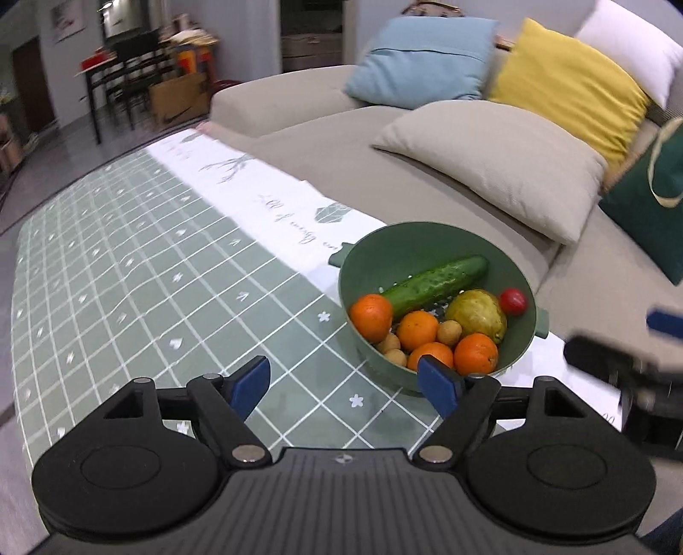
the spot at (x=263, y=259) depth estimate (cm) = 42
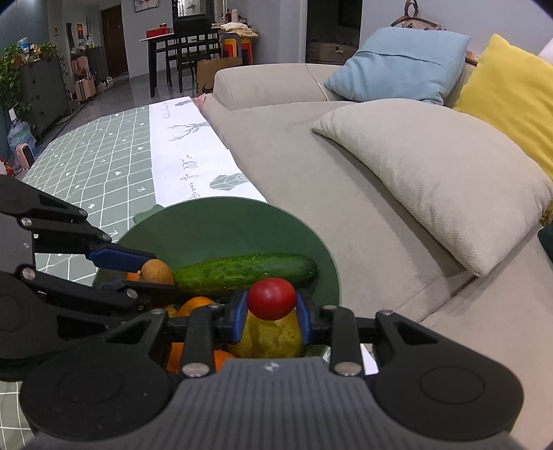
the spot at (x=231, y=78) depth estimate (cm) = 78
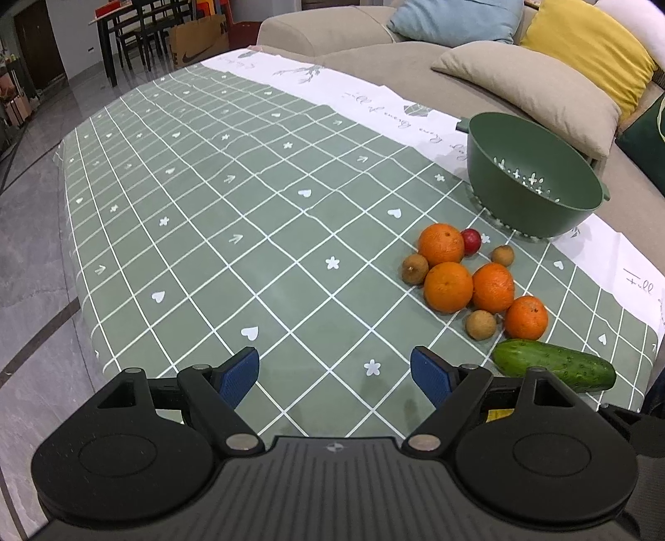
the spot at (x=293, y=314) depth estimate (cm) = 27
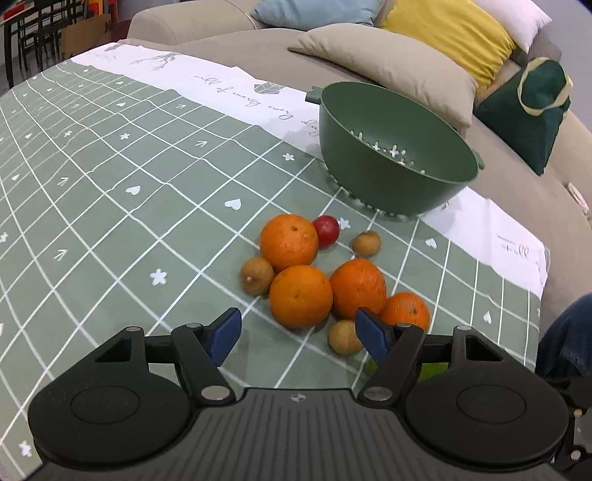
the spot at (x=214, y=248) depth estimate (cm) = 22
